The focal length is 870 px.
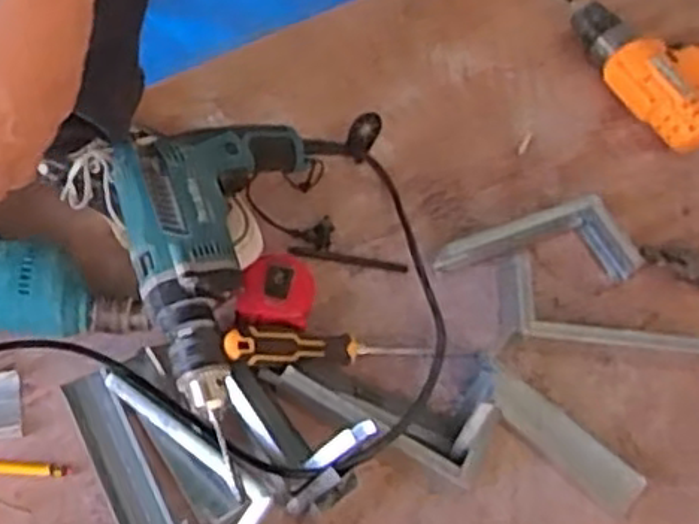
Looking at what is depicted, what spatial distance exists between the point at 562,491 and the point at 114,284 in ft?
1.286

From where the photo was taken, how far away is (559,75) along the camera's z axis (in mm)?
921

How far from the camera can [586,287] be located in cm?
82.6

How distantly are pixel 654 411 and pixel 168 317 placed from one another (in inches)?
15.91

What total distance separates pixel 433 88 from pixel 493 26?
114 mm

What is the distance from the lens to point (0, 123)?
39.4 cm

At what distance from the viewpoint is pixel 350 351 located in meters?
0.720

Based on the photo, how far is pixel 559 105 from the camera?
2.981 ft

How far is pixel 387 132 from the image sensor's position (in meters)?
0.863

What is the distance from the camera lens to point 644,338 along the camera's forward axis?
30.88 inches

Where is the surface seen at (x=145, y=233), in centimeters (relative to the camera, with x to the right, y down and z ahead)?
(-15.7, -2.2, 65.5)

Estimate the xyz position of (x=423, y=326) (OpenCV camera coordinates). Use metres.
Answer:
(0.058, 0.054, 0.777)

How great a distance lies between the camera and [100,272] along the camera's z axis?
736 millimetres

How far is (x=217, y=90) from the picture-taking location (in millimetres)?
855

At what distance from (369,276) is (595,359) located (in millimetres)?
192

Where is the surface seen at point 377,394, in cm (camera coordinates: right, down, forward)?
(1.8, 10.6, 72.6)

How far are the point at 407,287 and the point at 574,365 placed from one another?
14.6 centimetres
